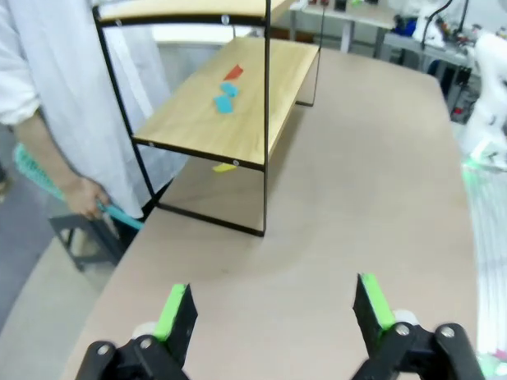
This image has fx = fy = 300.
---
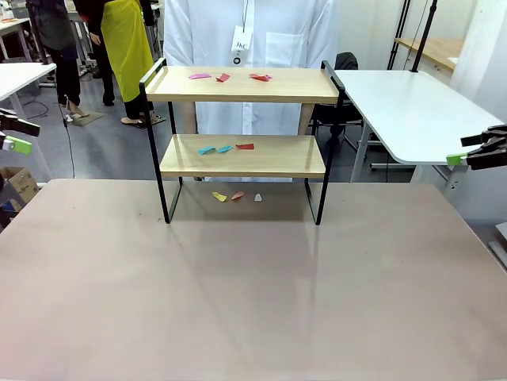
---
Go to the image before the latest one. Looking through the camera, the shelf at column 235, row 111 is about 42.7 centimeters away.
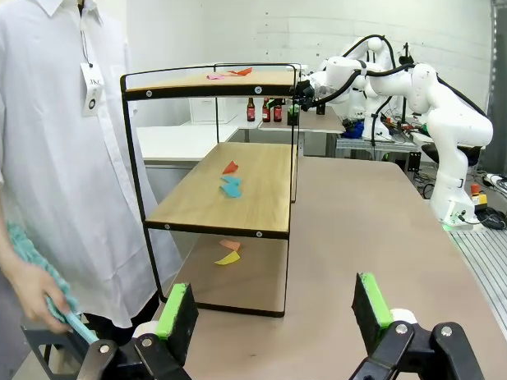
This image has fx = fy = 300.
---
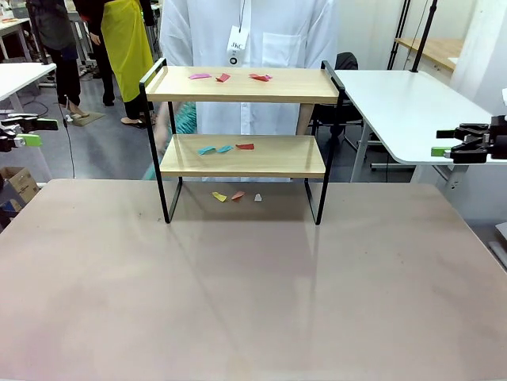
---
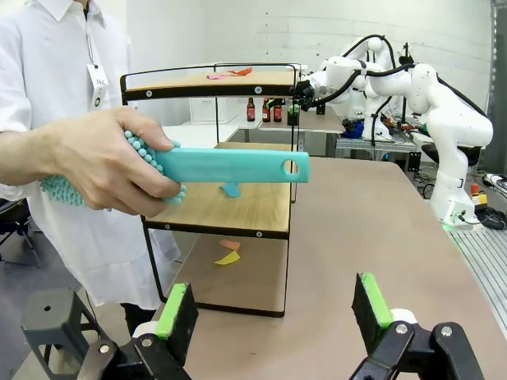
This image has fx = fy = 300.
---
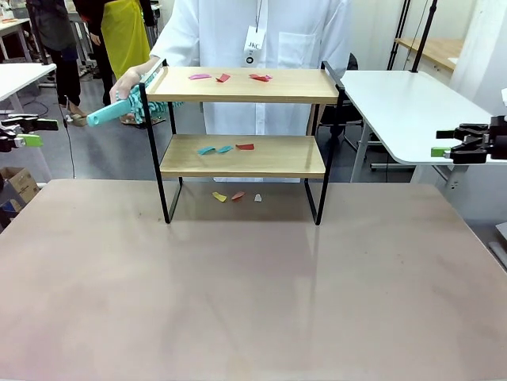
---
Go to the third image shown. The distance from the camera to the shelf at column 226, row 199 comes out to 45.1 centimeters.
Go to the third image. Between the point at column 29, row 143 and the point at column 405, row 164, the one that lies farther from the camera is the point at column 405, row 164.
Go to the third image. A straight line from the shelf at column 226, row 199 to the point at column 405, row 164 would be 232.1 centimeters long.
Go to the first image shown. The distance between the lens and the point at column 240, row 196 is 53.1 centimeters.
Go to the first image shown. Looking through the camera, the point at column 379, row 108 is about 71.7 centimeters away.
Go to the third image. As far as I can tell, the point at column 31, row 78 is 37.4 centimeters from the camera.
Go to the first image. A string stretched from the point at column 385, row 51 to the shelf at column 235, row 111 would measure 170.7 centimeters.
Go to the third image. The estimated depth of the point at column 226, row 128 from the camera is 165.9 centimeters.
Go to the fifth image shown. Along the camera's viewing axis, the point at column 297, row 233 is 65.7 centimeters out.
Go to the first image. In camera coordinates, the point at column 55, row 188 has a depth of 61.3 centimeters.
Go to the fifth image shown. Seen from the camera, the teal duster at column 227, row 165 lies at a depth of 25.2 centimeters.
